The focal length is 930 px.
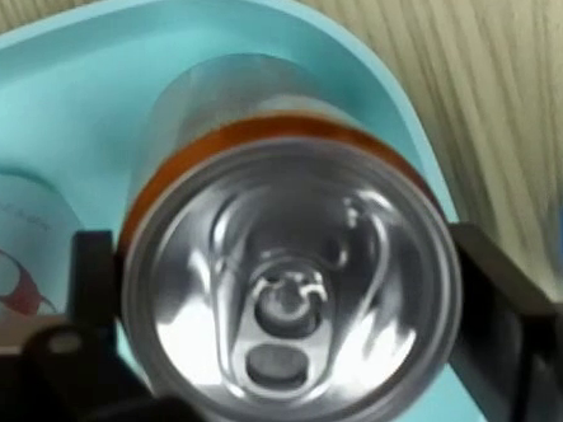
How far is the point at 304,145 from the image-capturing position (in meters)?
0.148

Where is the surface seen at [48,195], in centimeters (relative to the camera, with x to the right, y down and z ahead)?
(-6.7, -0.5, 26.3)

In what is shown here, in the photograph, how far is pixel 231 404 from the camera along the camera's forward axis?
15.0cm

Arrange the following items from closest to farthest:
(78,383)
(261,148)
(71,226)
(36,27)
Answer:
(78,383) → (261,148) → (36,27) → (71,226)

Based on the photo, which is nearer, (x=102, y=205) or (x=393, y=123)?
(x=393, y=123)

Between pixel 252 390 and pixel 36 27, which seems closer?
pixel 252 390

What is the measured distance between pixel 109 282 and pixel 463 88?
0.539 ft

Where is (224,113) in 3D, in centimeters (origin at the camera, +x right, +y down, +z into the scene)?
(-1.0, -1.7, 16.3)

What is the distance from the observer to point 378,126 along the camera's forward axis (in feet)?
0.841

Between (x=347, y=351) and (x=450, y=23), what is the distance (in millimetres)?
149

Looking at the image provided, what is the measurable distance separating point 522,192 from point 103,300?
0.182m

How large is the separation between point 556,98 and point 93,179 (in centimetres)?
13.4

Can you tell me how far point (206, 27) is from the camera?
25.3 cm

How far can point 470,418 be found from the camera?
0.278 meters

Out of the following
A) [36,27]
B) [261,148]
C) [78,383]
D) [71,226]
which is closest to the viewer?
[78,383]

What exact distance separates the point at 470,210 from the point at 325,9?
0.074 m

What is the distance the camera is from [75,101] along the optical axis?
0.263 m

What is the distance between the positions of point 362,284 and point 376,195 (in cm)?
1.4

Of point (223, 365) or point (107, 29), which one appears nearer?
point (223, 365)

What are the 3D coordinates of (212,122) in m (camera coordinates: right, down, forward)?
(-0.012, -0.015, 0.159)

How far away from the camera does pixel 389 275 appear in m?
0.149

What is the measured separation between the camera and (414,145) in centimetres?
24.9

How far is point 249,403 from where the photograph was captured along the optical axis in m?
0.150
